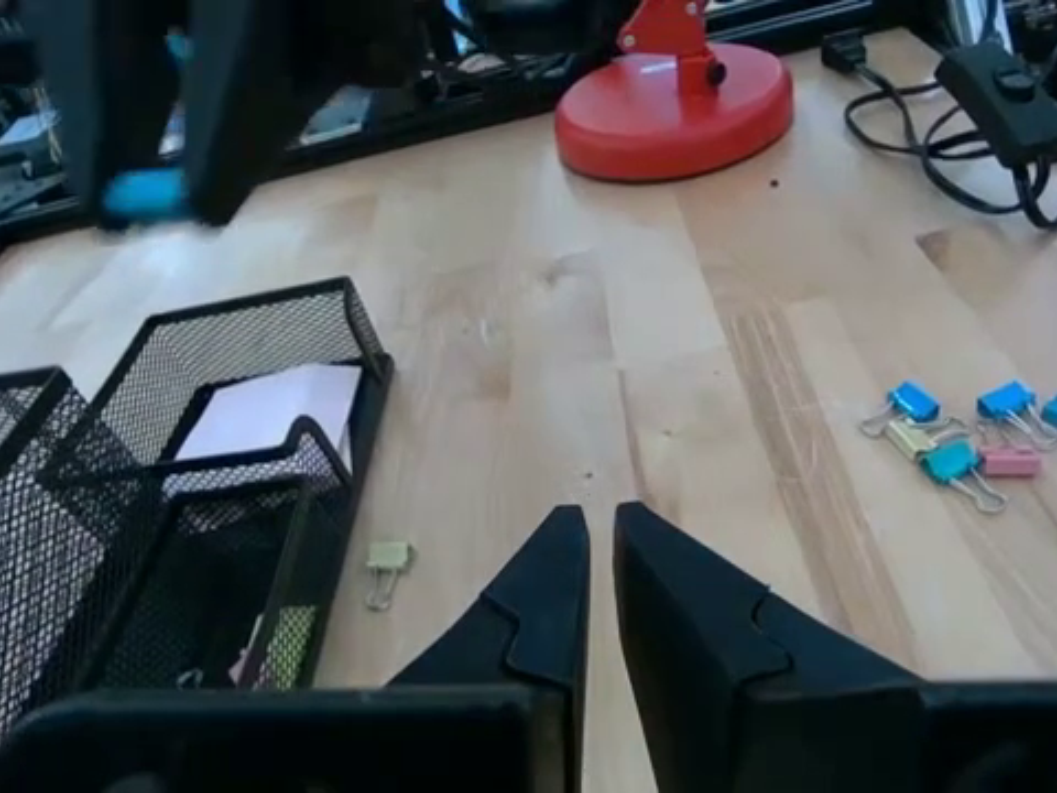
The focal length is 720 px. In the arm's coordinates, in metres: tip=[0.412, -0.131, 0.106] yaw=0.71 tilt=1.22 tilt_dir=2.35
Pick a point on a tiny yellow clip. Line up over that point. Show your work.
Tiny yellow clip: pixel (390, 565)
Where the gripper would land: below the picture
Error right in the picture ≈ -0.080 m
Error up in the picture ≈ 0.085 m
Picture right, in the arm's axes = (cos(yaw), sin(yaw)) = (cos(0.71), sin(0.71)) = (0.758, 0.652)
Picture up, in the arm's axes = (-sin(yaw), cos(yaw)) = (-0.652, 0.758)
Move = error right · picture right + error up · picture up = -0.080 · (0.758, 0.652) + 0.085 · (-0.652, 0.758) = (-0.116, 0.012) m
New position = tip + move = (0.412, -0.131) + (-0.116, 0.012) = (0.296, -0.119) m
Distance to move = √((-0.116)² + 0.012²) = 0.117 m
Lined up to begin with (within 0.02 m)? 0.117 ≥ 0.02, so no
